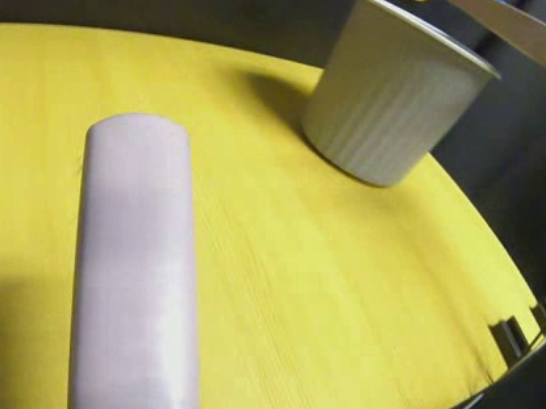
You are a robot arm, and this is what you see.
Which is closest to the camera between the broom seen at (133, 295) and the point at (166, 38)? The broom seen at (133, 295)
Which is closest to the camera between the white ribbed garbage bin seen at (394, 91) and the point at (378, 182)? The white ribbed garbage bin seen at (394, 91)
Tell me if the point at (92, 334) is nearer to the camera than 7.5 in. Yes
Which one is farther, camera-wise: the point at (421, 366) or the point at (119, 246)? The point at (421, 366)
the point at (438, 314) vs the point at (466, 287), which is further away The point at (466, 287)
I'd like to know the distance between the white ribbed garbage bin seen at (394, 91) and the broom seen at (133, 295). Approximately 17.3 in
